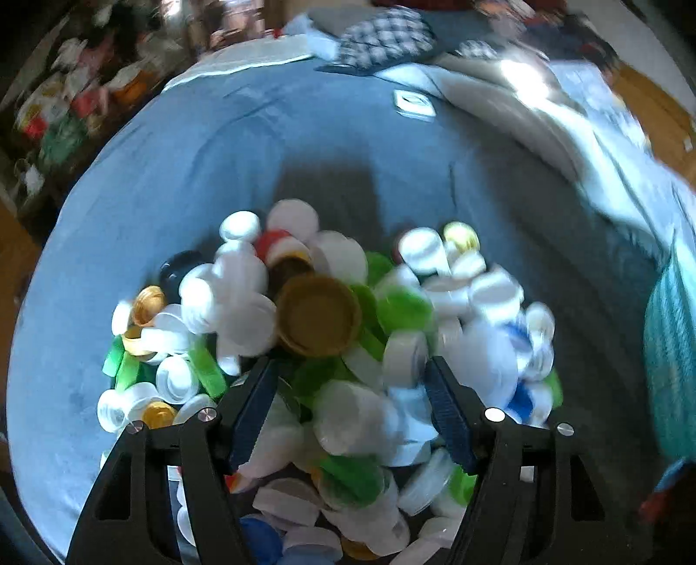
What's the depth of the blue-grey bed cover located at column 183, row 174 in this frame? In cm, please. Leave out the unit.
23
Which one is more distant from the lens: the spot at column 218, row 237 or the wide brown-yellow cap located at column 320, row 320?
spot at column 218, row 237
need distance the spot at column 218, row 237 to the spot at column 473, row 200
In cm, please. Leave out the unit.
24
camera to the spot at column 379, row 379 distance pls
In cm, please. Leave out the unit.
12
How long would a straight line from the blue-grey bed cover located at column 183, row 174 to the wide brown-yellow cap located at column 320, row 320 be? In cm, please. Leave out the unit.
24
I'd like the distance from the camera to the spot at column 177, row 416. In cm, please. Leave out the unit.
11
